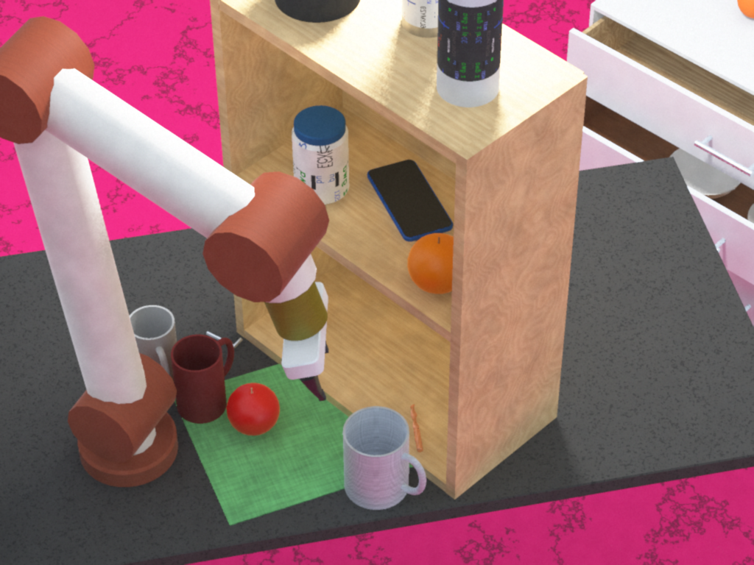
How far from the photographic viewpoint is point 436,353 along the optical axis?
2.94m

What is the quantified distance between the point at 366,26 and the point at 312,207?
0.954ft

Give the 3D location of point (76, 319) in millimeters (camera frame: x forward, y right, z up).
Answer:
(2602, -393, -49)

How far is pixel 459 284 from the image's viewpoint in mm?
2468

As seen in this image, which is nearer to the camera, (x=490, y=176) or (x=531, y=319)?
(x=490, y=176)

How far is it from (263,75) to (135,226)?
161.1 cm

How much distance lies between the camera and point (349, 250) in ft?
8.70

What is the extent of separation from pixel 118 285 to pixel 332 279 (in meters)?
0.52

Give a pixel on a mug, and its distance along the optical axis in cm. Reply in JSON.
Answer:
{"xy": [200, 377], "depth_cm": 279.5}

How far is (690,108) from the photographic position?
3505mm

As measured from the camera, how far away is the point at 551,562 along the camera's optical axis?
3622 millimetres

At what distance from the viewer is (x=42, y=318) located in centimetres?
301.7

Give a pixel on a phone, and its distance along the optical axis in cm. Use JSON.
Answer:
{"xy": [409, 200], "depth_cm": 270.7}

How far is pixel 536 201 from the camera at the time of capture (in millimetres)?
2490

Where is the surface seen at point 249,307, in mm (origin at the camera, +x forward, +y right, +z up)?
(2953, -190, -38)

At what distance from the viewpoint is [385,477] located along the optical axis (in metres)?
2.71

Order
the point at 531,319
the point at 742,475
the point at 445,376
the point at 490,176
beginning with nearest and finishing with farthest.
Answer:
the point at 490,176 < the point at 531,319 < the point at 445,376 < the point at 742,475

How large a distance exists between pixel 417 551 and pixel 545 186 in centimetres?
131.2

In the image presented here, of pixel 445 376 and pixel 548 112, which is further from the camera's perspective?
pixel 445 376
